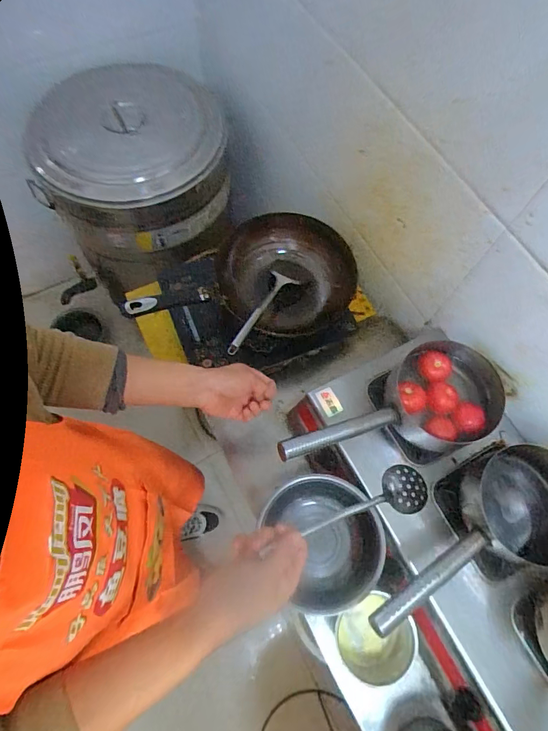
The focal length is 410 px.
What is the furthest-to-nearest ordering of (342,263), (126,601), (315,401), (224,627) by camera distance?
(342,263), (315,401), (126,601), (224,627)

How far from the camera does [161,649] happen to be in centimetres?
41.0

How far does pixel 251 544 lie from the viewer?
0.449 metres

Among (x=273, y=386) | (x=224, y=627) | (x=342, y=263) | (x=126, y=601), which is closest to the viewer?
(x=224, y=627)

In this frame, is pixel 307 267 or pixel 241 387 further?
pixel 307 267

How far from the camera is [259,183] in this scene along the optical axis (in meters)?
1.164

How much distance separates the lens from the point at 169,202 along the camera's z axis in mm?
1044

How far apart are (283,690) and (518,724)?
0.934m

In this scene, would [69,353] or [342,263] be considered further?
[342,263]

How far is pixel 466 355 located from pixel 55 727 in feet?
2.327

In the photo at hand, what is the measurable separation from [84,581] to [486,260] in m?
0.708

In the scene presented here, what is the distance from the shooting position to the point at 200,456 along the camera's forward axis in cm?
152.6

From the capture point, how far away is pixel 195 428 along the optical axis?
5.011 ft

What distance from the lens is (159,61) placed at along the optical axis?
1.015 metres

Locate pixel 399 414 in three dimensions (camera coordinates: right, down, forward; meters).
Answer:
(0.210, 0.082, 0.679)

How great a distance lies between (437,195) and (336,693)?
1.461 meters

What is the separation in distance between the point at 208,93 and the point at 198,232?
12.94 inches

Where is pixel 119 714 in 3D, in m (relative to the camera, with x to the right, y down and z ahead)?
(-0.145, 0.327, 0.382)

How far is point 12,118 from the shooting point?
0.966 m

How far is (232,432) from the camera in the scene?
0.849 metres

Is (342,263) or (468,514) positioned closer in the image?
(468,514)

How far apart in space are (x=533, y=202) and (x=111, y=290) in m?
1.242

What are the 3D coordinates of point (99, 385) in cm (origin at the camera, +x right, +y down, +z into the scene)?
(-22.8, 2.6, 53.0)
